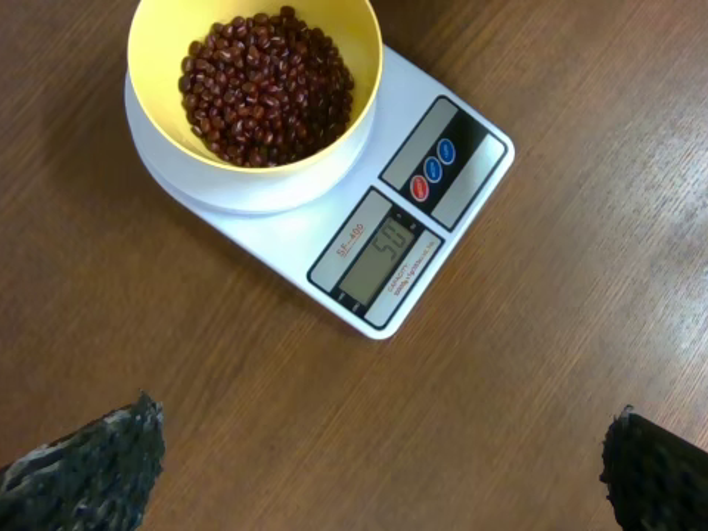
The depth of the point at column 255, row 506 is 0.285m.
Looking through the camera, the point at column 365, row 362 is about 0.295m away.
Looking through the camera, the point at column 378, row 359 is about 0.295m away.
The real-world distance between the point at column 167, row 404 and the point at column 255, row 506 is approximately 0.080m.
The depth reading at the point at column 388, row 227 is 0.286m.
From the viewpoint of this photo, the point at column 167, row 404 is 0.293m away.
